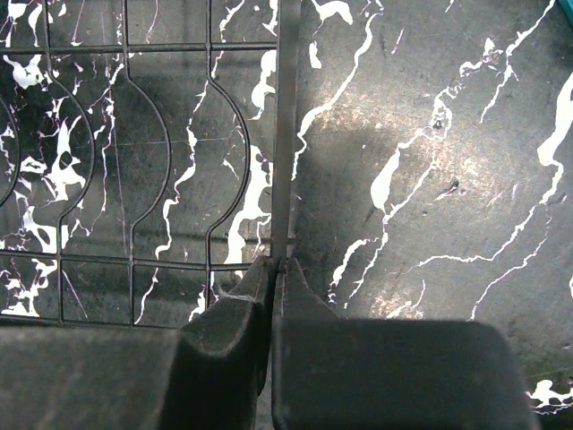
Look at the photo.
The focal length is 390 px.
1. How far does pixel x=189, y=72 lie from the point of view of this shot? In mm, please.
182
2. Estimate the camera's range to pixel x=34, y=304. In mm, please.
215
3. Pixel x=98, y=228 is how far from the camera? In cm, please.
20.2
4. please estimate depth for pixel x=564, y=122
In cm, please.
16.1
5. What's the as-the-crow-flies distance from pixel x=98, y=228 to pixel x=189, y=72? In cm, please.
9.2
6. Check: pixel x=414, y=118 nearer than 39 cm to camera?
Yes.
